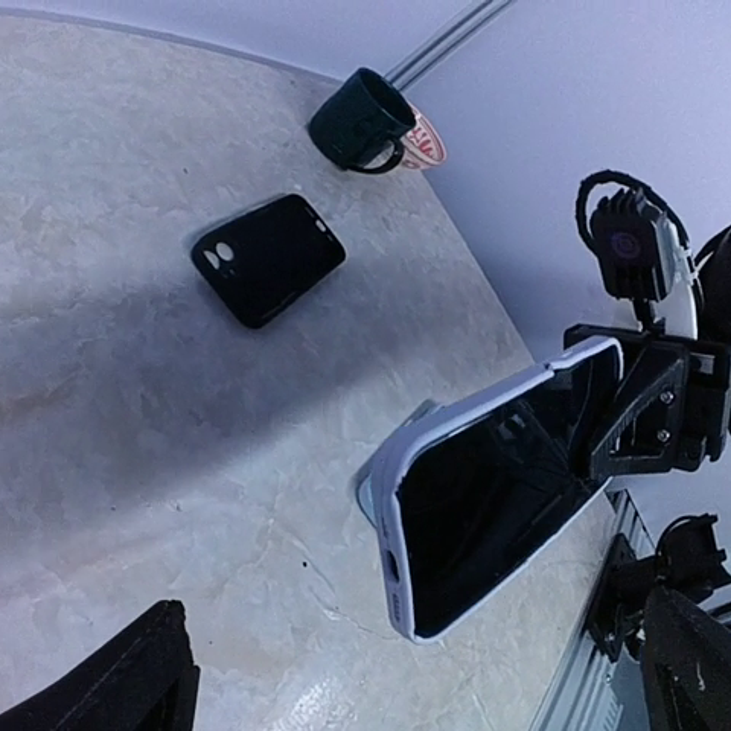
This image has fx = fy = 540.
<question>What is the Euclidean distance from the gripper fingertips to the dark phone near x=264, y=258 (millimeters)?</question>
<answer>342 millimeters.</answer>
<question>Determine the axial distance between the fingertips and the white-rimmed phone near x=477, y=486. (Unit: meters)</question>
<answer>0.074 meters.</answer>
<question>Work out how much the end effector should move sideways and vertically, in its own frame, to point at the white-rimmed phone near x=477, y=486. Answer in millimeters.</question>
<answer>Right 21 millimeters and down 23 millimeters.</answer>
